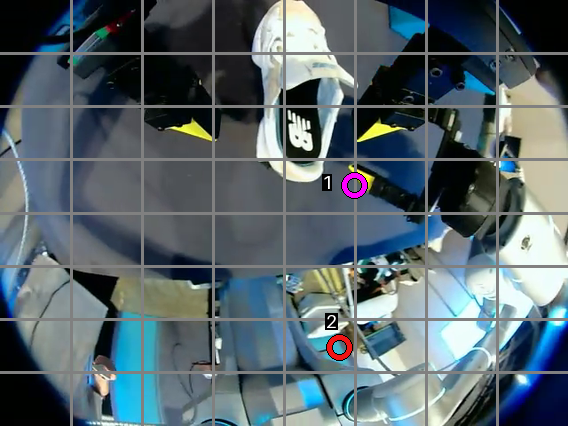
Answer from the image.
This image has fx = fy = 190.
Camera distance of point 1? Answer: approximately 39.4 cm
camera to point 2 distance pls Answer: approximately 174.8 cm
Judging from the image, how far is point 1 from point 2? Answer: approximately 225.1 cm
